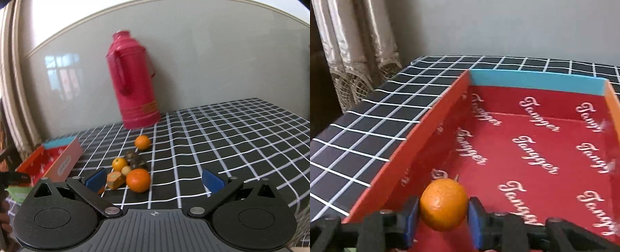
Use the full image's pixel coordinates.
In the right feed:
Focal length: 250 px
Query: Which is nearer in depth, pixel 337,128 or the red box @ 535,150?
Result: red box @ 535,150
Query: Which is nearer in depth, pixel 528,153 or pixel 566,26?
Result: pixel 528,153
Query: Which is nearer in depth, pixel 408,24 or pixel 422,76?
Result: pixel 422,76
Query: From the camera's point of view, is pixel 579,10 more than 30 cm away? (Y/N)
Result: Y
